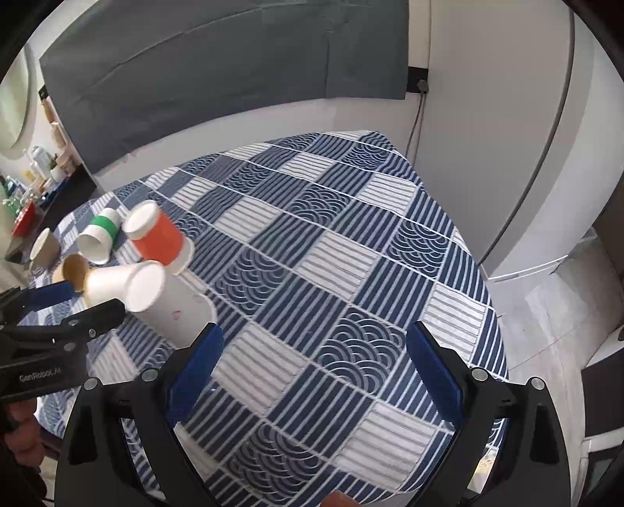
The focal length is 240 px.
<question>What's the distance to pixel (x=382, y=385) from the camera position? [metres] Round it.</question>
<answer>0.19 metres.</answer>
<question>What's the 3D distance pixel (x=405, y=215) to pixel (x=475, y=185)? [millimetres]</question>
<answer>332 millimetres.</answer>
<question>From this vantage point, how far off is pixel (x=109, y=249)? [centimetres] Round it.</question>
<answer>30 centimetres.</answer>
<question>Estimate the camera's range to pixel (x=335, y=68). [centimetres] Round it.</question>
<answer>49 centimetres.</answer>
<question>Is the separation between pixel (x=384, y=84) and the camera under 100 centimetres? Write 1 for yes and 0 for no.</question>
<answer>1</answer>
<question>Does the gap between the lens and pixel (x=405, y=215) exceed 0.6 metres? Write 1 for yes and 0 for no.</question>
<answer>0</answer>
